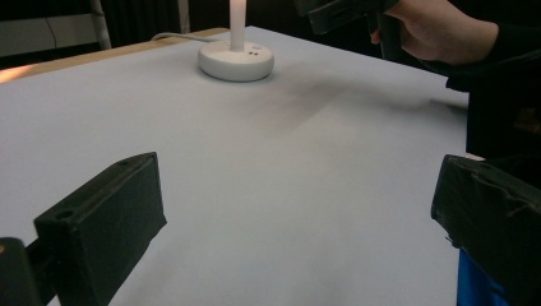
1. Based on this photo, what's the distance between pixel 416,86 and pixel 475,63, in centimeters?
Best guess: 12.9 cm.
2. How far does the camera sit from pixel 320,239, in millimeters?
It's 198 mm away.
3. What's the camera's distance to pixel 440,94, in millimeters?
It's about 447 mm away.
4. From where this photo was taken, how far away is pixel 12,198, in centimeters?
Approximately 19.8 cm.
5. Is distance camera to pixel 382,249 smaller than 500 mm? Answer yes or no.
Yes.
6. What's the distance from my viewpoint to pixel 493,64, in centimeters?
About 33.2 cm from the camera.
